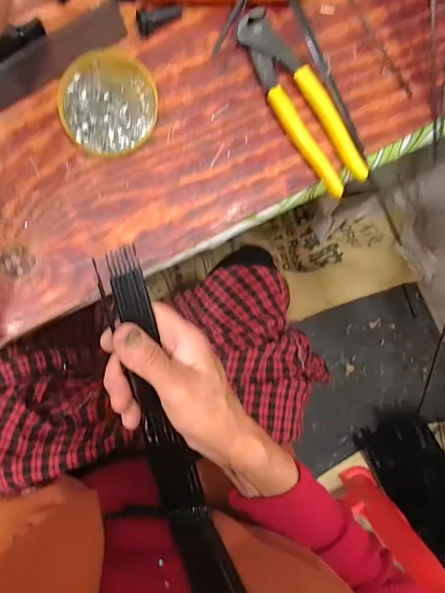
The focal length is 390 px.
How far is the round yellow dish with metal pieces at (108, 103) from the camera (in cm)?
33.6
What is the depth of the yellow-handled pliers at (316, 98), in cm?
33.4
